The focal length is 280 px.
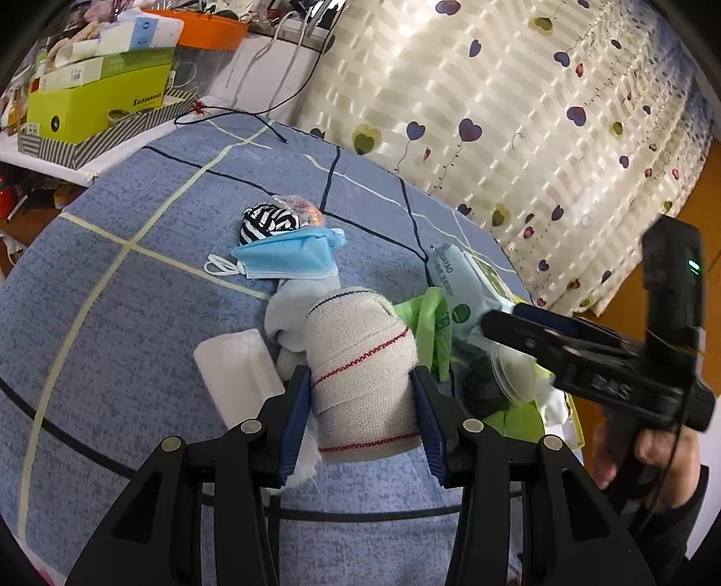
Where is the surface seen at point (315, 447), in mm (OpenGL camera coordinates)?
(-24, -81, -138)

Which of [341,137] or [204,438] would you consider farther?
[341,137]

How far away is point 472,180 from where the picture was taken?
2.176ft

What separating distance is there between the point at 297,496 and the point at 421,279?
0.943ft

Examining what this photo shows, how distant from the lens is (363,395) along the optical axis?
0.319ft

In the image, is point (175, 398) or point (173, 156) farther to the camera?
point (173, 156)

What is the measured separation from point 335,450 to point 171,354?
12.8cm

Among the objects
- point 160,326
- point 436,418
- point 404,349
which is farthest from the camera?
point 160,326

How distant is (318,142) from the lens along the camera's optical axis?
1.672 feet

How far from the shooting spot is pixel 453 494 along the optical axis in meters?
0.181

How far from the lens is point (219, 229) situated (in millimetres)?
234

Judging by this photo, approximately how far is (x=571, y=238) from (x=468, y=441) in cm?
107.7

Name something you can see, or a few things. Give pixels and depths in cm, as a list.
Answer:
- heart-print curtain (495, 112): 51.5 cm
- beige bandage roll (355, 333): 10.9 cm
- blue face mask (288, 257): 18.5 cm
- pale grey sock (288, 315): 17.9 cm
- striped sock (266, 222): 23.4 cm

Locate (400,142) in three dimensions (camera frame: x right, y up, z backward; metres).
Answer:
(0.097, 0.365, -0.555)

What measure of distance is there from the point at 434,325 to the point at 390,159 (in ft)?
1.630

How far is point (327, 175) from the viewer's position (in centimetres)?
42.0

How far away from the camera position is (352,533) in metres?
0.131

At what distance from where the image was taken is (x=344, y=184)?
1.401ft
